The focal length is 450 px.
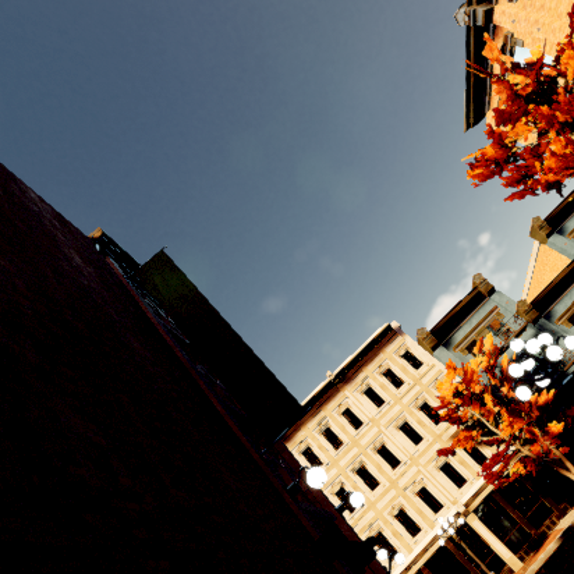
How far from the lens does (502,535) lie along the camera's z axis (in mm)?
19809

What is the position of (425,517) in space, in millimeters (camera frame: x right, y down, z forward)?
(7064, 11725, 21224)

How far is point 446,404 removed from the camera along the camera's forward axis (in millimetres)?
22549

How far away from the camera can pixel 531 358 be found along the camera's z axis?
7533 mm

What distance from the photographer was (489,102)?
70.2 feet

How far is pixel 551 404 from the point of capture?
20.3 m

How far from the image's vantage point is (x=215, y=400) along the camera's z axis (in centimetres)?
754

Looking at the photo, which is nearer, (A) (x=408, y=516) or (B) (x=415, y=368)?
(A) (x=408, y=516)

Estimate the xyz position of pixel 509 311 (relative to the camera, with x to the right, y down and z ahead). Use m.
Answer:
(13.11, 1.50, 24.89)

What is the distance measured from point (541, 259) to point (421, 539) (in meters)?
19.2

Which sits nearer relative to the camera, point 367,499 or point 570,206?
point 367,499

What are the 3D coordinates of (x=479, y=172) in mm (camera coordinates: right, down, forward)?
(7214, -4202, 16164)

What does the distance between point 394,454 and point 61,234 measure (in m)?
20.7

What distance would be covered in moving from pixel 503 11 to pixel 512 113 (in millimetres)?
6673

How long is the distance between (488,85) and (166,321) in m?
18.6

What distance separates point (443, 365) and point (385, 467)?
673 cm

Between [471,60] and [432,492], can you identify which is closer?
[471,60]

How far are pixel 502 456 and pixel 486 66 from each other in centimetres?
1779

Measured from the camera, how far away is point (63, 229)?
349 inches

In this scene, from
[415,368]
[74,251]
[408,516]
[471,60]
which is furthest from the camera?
[415,368]

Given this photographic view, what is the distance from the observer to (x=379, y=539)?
21.6m

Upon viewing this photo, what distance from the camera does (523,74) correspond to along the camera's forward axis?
1408 centimetres

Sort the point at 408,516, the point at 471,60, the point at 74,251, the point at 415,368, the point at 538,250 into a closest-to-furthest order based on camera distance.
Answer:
the point at 74,251
the point at 471,60
the point at 408,516
the point at 415,368
the point at 538,250
